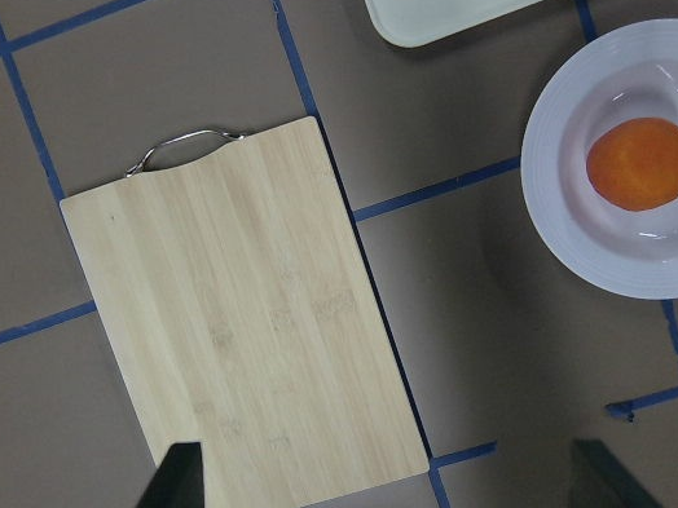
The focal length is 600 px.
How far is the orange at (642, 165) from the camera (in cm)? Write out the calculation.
True size ≈ 7.0 cm
Opposite edges: (621, 123), (662, 204)
Size in pixels = √((662 − 621)² + (204 − 123)²) = 91 px
Distance = focal length × true size / size in pixels = 600 × 7.0 / 91 = 46.2 cm
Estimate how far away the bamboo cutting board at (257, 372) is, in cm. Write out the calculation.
True size ≈ 32.7 cm
Opposite edges: (188, 164), (302, 504)
Size in pixels = √((302 − 188)² + (504 − 164)²) = 359 px
Distance = focal length × true size / size in pixels = 600 × 32.7 / 359 = 54.7 cm
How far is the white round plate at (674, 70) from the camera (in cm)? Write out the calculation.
True size ≈ 21.7 cm
Opposite edges: (633, 25), (633, 296)
Size in pixels = 296 − 25 = 271 px
Distance = focal length × true size / size in pixels = 600 × 21.7 / 271 = 48.0 cm
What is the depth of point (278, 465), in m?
0.552
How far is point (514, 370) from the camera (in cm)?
53.7
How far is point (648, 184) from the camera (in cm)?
45.2
